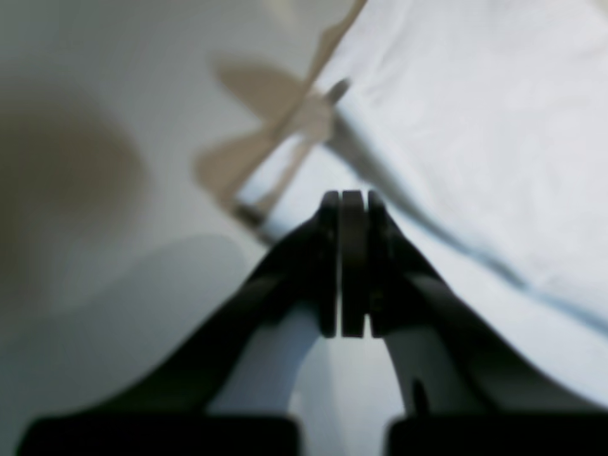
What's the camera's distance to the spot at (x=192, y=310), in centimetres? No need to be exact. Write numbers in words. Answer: Seventeen centimetres
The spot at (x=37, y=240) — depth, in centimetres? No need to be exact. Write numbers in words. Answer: Seventeen centimetres
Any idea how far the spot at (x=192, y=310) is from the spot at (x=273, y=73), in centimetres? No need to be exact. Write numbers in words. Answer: Fourteen centimetres
